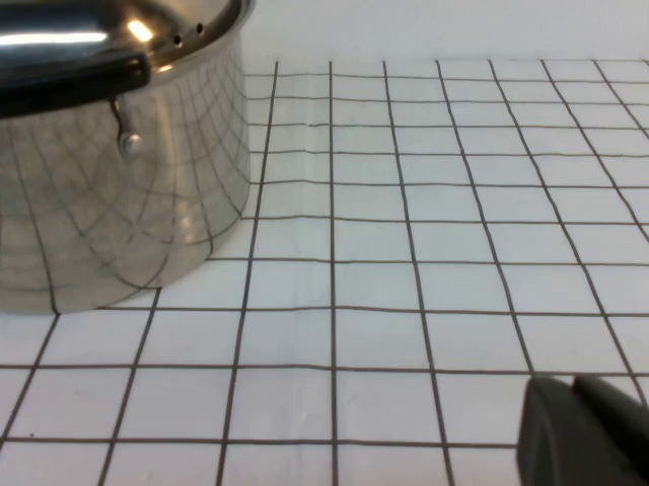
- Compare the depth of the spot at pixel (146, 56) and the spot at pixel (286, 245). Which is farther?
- The spot at pixel (286, 245).
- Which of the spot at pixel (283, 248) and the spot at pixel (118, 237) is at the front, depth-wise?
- The spot at pixel (118, 237).
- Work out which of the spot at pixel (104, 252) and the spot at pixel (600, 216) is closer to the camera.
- The spot at pixel (104, 252).
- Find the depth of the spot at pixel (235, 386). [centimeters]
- 29.3 centimetres.
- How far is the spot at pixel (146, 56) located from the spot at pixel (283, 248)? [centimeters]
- 17.5 centimetres.
